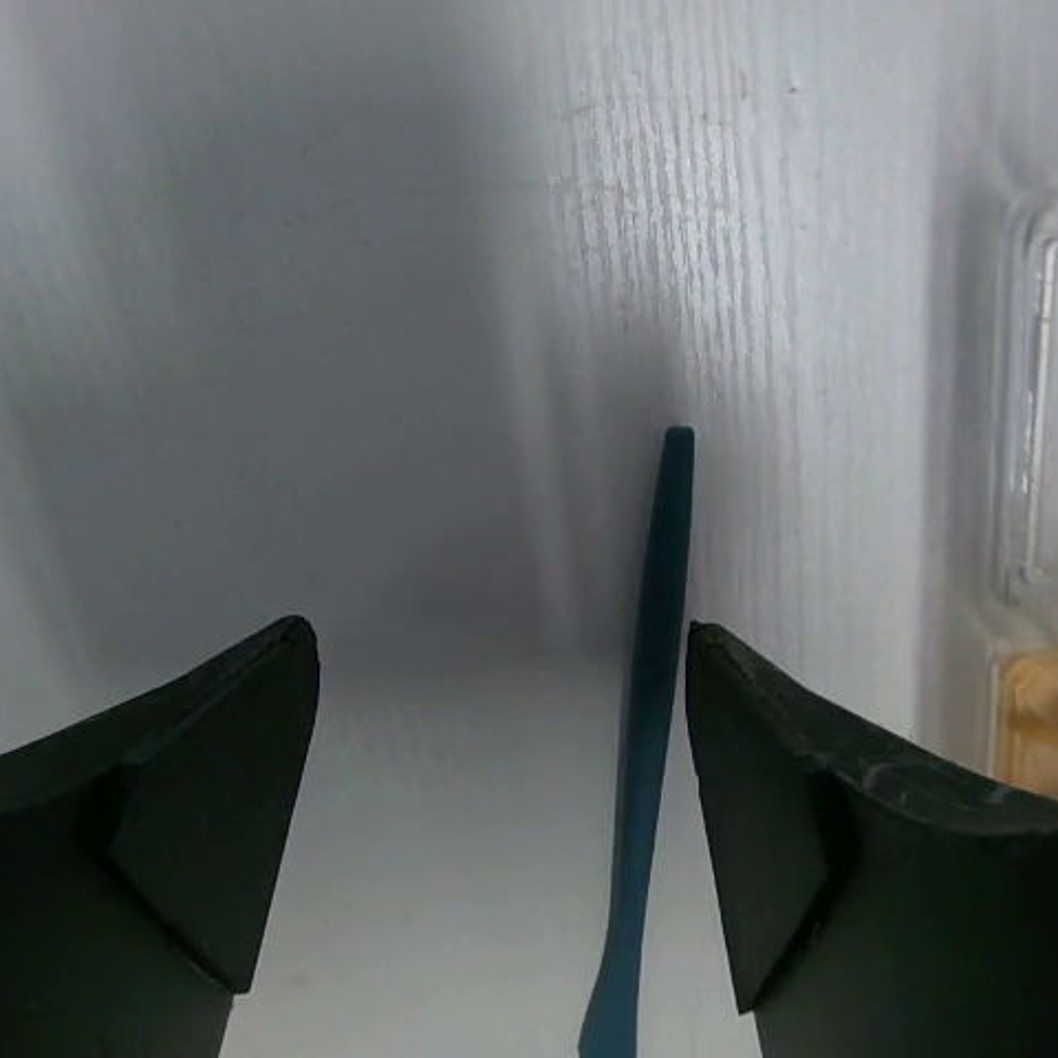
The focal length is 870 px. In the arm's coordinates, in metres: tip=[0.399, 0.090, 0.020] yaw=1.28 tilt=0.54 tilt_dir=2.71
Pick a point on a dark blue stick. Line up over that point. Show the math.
Dark blue stick: at (611, 1023)
Spot straight below the gripper: (493, 603)
Error right in the image ≈ 0.027 m
Error up in the image ≈ -0.110 m
Image right, in the arm's axes = (cos(yaw), sin(yaw)) = (cos(1.28), sin(1.28)) = (0.287, 0.958)
Image up, in the arm's axes = (-sin(yaw), cos(yaw)) = (-0.958, 0.287)
Move = error right × image right + error up × image up = 0.027 × (0.287, 0.958) + (-0.110) × (-0.958, 0.287) = (0.113, -0.006) m
Target = tip + move = (0.399, 0.090) + (0.113, -0.006) = (0.512, 0.084) m
Length of the move = √(0.113² + (-0.006)²) = 0.113 m
Lined up before moving (within 0.02 m)? 0.113 ≥ 0.02, so no
